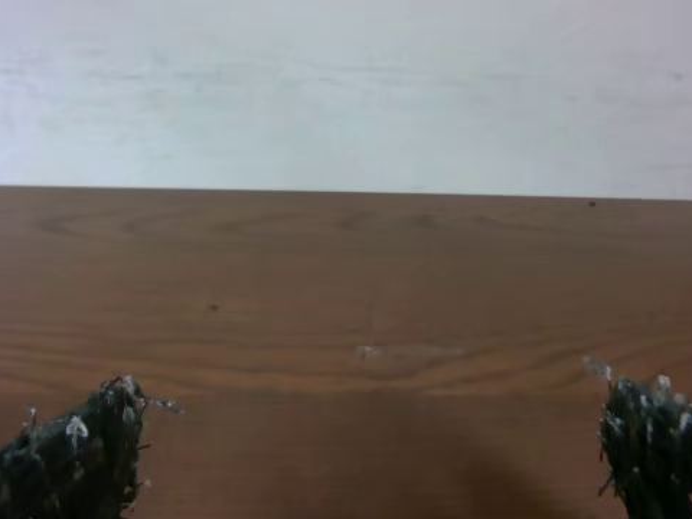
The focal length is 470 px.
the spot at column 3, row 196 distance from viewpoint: 58.1 cm
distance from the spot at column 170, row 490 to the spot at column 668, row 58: 66.4 cm
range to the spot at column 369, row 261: 47.3 cm
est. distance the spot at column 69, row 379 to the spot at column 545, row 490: 31.7 cm
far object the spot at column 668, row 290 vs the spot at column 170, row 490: the spot at column 668, row 290
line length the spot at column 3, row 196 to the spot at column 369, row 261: 46.4 cm
